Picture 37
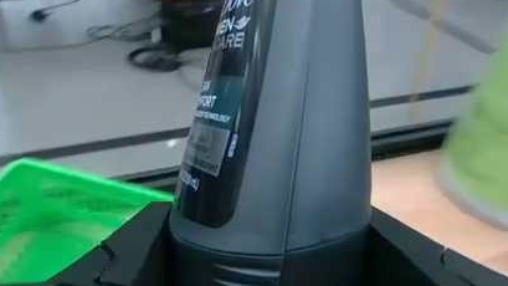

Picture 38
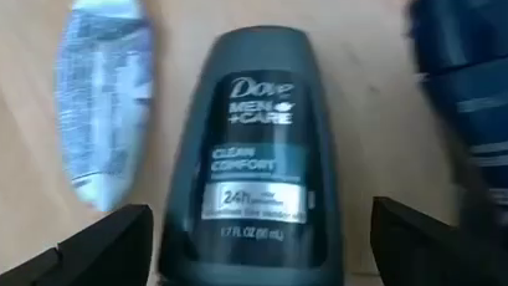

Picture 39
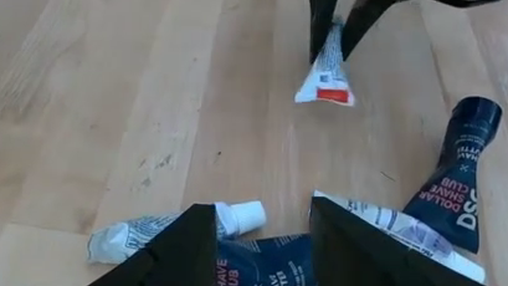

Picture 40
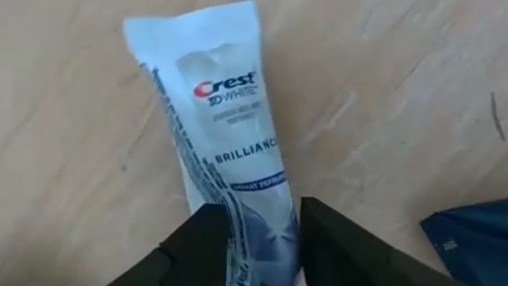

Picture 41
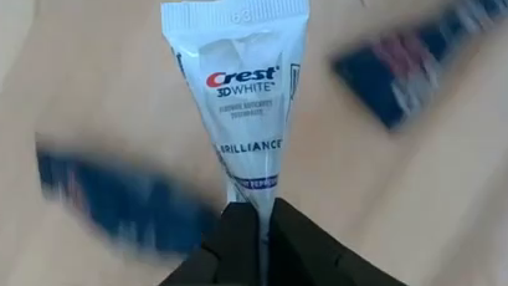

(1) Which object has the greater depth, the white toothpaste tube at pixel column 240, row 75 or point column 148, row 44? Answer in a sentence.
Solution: Point column 148, row 44 lies farther out.
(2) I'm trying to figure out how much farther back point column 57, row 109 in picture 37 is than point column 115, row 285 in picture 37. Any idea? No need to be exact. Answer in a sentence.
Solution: I'd say 68 inches.
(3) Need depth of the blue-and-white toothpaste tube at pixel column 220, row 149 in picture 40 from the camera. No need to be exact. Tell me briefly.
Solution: About 4 inches from the camera.
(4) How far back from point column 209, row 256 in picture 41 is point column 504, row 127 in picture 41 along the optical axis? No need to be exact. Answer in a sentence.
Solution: Point column 504, row 127 in picture 41 is 5 inches farther back.
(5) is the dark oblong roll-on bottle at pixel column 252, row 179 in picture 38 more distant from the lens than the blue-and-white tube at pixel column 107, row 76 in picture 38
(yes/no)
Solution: no
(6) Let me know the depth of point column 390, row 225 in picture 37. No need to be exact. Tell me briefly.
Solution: 3 inches.
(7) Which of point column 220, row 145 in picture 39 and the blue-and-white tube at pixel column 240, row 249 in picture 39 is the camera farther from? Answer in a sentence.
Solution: It would be point column 220, row 145 in picture 39.
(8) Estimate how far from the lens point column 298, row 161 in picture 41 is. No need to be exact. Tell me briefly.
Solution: 8 inches, roughly.
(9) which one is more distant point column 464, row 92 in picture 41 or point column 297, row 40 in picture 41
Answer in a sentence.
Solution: The farther one is point column 464, row 92 in picture 41.
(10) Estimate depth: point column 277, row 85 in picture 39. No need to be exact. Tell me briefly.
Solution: Somewhere near 12 inches.
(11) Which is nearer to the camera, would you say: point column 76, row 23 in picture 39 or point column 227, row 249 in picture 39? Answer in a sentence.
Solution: It's point column 227, row 249 in picture 39.
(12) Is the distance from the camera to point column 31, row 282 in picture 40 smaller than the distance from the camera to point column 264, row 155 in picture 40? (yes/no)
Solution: no
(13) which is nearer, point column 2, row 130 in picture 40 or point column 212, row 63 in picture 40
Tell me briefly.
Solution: Looks like point column 212, row 63 in picture 40.
